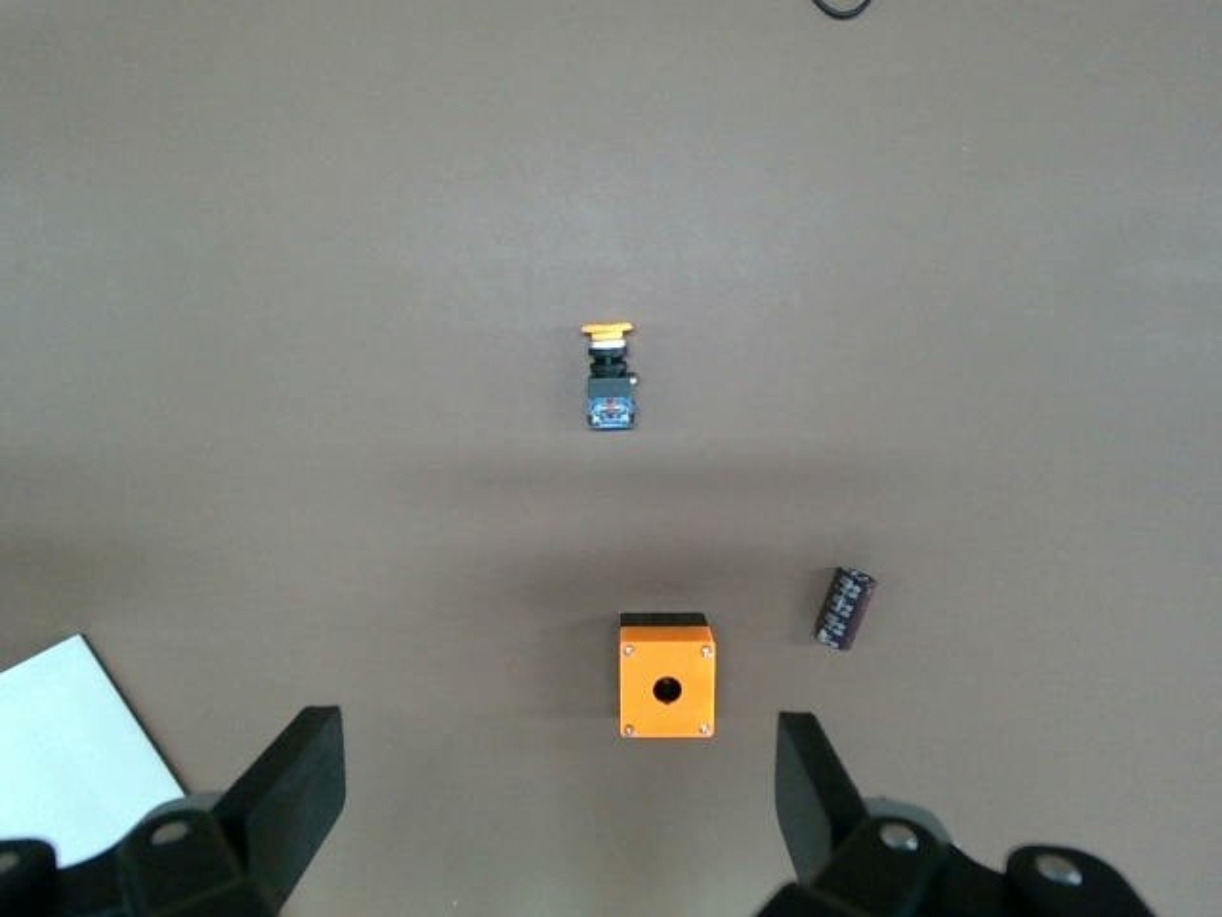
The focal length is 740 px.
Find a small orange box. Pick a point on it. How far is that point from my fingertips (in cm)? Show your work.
Where the fingertips would meet: at (567, 730), depth ≈ 16.4 cm
Small orange box: at (669, 650), depth ≈ 55.5 cm
Forward = object depth − fingertip depth = 55.5 − 16.4 = 39.1 cm
Right of the fingertips ≈ 5.1 cm
Down from the fingertips ≈ 8.2 cm
Straight-line distance = √(forward² + right² + down²) = √(39.1² + 5.1² + 8.2²) = 40.3 cm
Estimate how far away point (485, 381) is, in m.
0.584
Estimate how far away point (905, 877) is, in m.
0.097
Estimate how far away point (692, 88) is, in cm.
54.8
